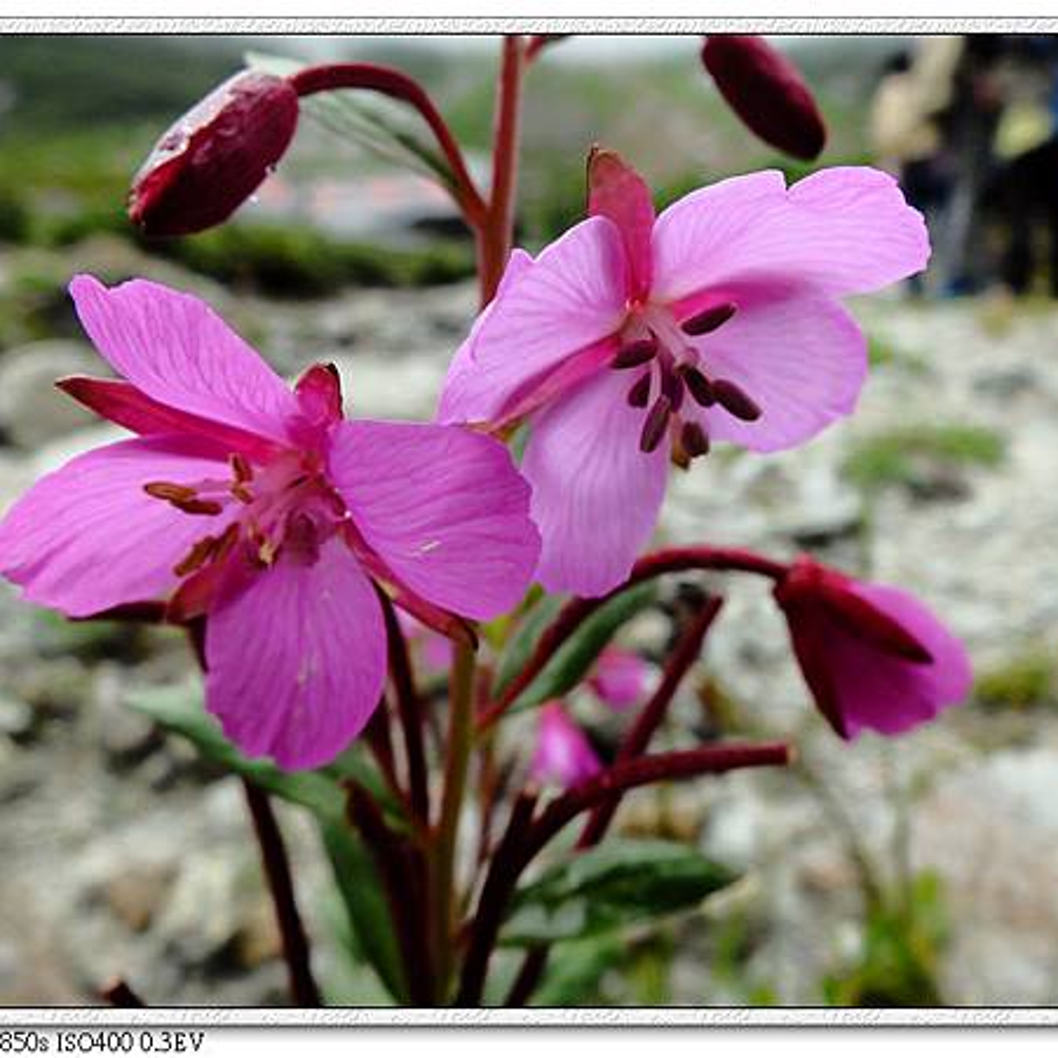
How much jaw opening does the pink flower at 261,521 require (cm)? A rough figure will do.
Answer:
5 cm
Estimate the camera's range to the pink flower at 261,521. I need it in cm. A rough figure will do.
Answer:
18 cm
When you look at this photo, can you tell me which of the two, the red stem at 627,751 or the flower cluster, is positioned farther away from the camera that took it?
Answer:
The red stem
